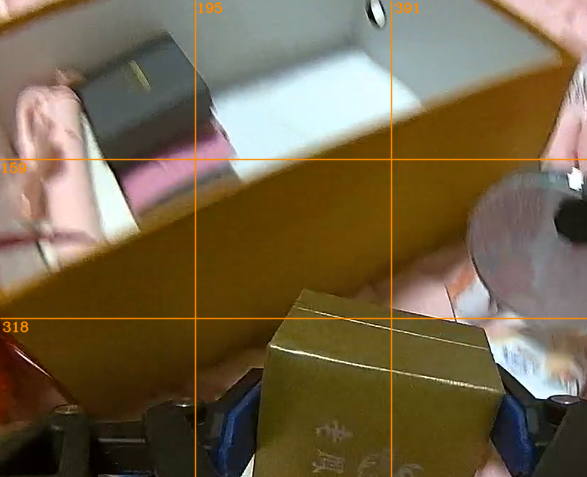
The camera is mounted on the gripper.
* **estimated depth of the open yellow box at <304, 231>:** 22.2 centimeters
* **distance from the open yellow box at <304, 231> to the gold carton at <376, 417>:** 11.4 centimeters
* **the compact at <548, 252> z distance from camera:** 18.8 centimeters
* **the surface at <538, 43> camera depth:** 26.2 centimeters
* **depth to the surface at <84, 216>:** 26.4 centimeters
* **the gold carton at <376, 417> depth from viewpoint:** 11.7 centimeters
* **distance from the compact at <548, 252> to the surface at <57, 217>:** 23.4 centimeters
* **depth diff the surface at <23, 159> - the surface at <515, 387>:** 15.7 centimeters
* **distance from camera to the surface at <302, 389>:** 11.9 centimeters
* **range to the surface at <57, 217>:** 26.1 centimeters
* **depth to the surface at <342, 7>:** 40.6 centimeters
